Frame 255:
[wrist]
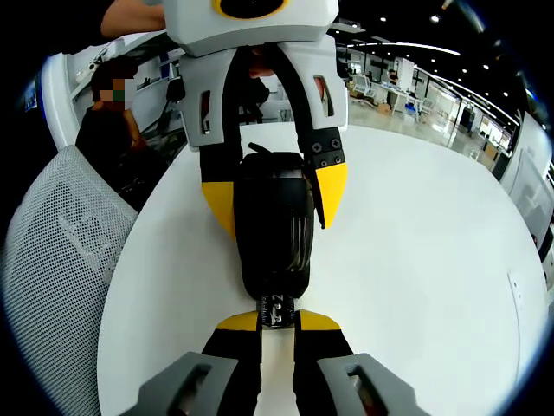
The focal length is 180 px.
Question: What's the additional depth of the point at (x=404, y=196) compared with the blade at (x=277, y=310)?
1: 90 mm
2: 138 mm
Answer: 1

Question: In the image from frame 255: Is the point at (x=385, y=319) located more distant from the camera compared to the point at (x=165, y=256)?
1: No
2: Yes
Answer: 1

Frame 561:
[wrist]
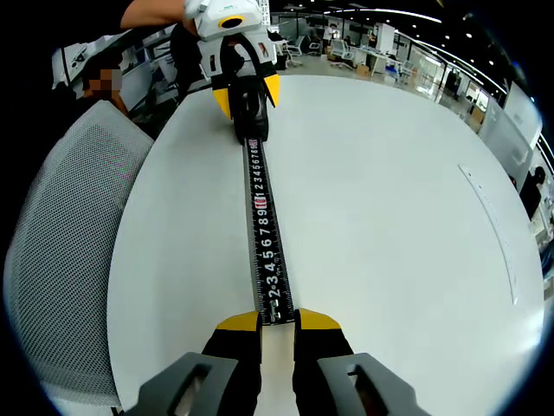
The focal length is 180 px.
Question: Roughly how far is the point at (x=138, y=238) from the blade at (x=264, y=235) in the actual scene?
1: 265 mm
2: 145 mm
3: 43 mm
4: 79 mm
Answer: 2

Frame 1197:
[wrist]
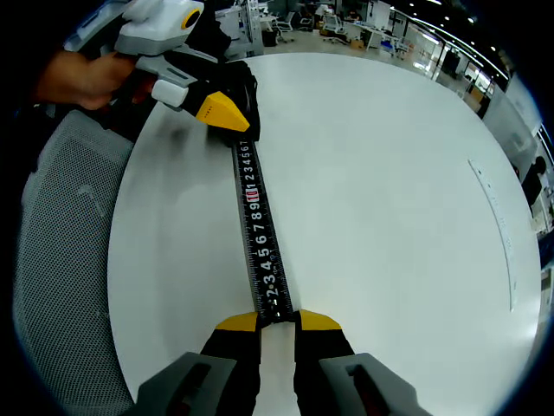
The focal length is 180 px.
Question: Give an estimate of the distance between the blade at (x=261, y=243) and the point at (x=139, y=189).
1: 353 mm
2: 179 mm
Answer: 2

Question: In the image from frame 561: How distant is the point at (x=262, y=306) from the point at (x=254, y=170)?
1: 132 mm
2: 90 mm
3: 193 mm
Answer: 1

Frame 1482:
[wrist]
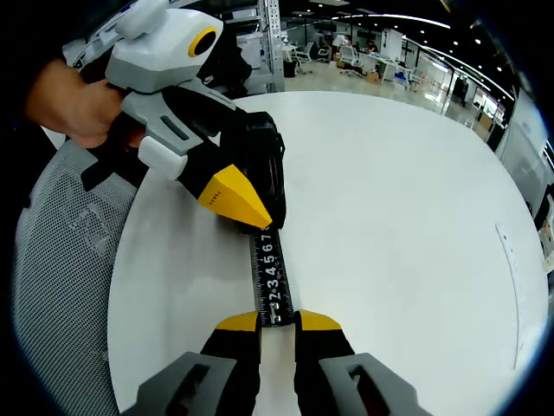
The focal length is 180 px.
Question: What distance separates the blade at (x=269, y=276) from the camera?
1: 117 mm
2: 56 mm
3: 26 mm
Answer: 1

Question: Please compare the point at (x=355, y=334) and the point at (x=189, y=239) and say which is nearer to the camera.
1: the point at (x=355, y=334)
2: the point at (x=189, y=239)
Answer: 1

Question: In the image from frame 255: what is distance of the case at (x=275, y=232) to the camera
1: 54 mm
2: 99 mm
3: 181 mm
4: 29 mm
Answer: 2

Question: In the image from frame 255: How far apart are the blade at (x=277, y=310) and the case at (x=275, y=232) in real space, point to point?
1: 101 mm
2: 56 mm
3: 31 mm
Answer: 2

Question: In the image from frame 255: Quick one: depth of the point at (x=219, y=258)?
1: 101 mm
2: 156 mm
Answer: 2

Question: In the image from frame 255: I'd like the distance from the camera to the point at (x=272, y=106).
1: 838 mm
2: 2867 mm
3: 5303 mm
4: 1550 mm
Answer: 1

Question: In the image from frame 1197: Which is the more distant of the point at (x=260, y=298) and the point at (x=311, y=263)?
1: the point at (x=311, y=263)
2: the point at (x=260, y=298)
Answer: 1

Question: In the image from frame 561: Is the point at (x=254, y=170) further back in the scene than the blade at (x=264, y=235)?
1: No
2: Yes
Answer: 2

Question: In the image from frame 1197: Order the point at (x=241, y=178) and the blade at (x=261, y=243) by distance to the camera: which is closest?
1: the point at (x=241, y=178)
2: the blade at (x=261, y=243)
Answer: 2

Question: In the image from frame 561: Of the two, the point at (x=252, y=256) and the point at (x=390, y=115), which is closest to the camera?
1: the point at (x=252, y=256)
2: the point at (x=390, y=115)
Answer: 1

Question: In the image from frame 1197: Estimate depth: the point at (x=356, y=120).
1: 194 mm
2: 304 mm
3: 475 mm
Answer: 1

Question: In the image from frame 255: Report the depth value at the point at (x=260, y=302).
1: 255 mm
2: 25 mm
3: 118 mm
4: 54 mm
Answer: 3

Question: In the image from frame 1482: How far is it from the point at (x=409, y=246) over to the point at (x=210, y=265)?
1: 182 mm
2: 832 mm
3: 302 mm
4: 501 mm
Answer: 1

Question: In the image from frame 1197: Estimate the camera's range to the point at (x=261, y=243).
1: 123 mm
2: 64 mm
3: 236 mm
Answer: 1

